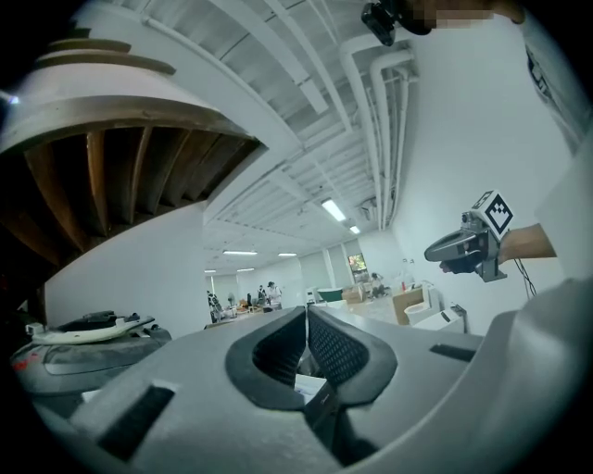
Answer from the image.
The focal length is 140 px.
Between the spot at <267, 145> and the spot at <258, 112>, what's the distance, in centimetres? I'd say 33.0 cm.
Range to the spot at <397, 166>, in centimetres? 159.5 cm from the camera.
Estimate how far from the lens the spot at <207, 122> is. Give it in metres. 0.593 m.
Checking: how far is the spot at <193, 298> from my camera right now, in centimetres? 133.7 cm or so.
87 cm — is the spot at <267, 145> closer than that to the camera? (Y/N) N.
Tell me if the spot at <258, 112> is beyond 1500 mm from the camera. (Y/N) N.
